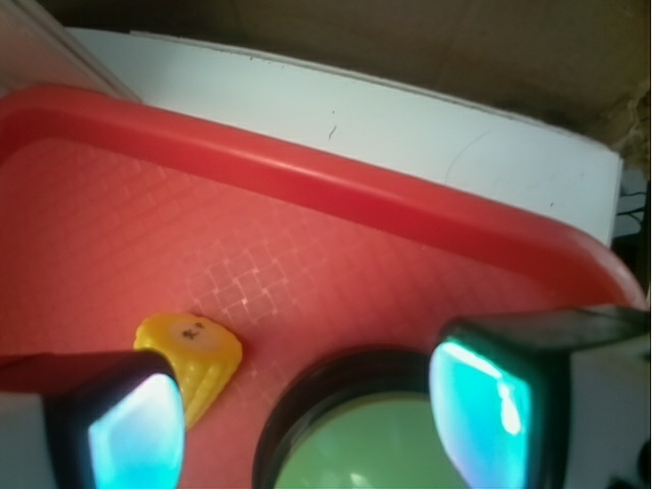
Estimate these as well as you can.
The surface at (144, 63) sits 16.1 centimetres from the camera.
